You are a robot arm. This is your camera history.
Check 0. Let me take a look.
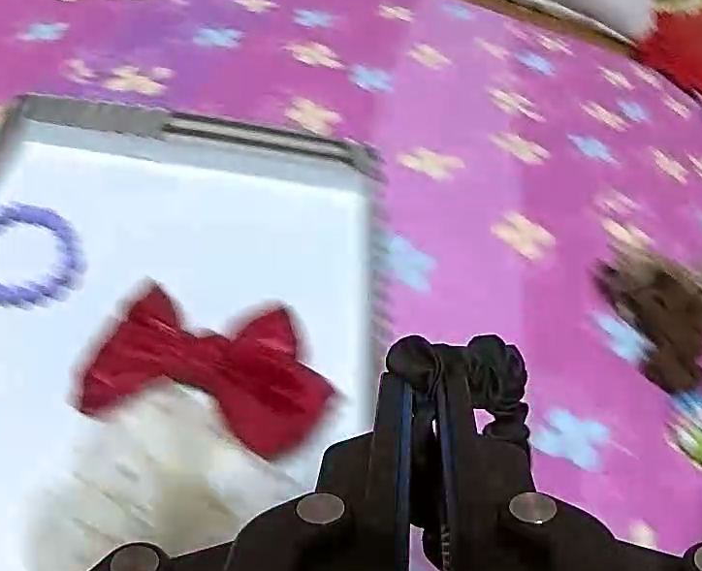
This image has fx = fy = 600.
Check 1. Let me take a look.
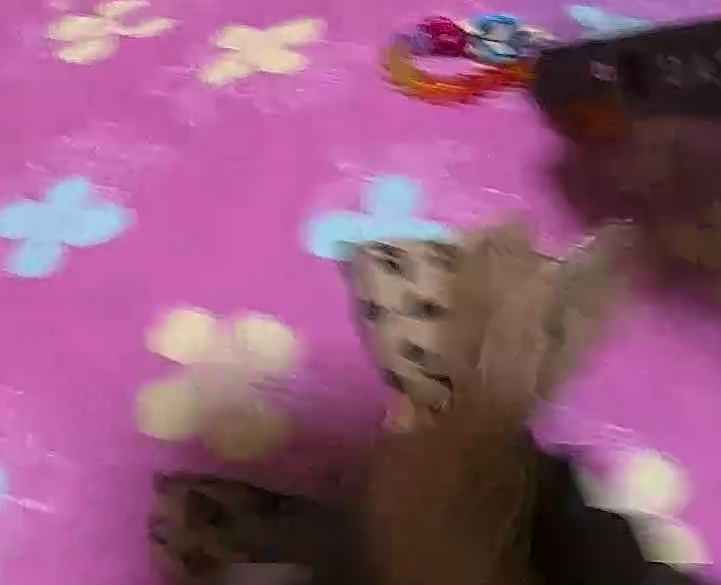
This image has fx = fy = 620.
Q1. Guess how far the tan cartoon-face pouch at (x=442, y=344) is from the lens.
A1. 14.1 cm.

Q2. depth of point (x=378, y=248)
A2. 15.8 cm.

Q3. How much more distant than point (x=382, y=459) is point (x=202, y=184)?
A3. 4.4 cm.

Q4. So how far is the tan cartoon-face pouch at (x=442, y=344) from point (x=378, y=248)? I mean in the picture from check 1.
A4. 3.2 cm.

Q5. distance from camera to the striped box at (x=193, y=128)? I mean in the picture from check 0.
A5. 32.7 cm.

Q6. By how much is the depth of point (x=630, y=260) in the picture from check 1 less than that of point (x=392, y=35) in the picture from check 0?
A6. 37.0 cm.

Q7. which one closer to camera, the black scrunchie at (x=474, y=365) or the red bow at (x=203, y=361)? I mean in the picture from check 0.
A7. The black scrunchie.

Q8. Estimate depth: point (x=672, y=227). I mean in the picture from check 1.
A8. 16.7 cm.

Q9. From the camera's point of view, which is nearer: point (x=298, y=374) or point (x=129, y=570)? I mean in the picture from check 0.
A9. Point (x=129, y=570).

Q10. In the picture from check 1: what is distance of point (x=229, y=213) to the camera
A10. 16.7 cm.

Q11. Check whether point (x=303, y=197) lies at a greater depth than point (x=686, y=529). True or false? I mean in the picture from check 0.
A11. True.

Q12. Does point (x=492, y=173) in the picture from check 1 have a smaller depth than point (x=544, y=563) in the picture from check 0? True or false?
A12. False.

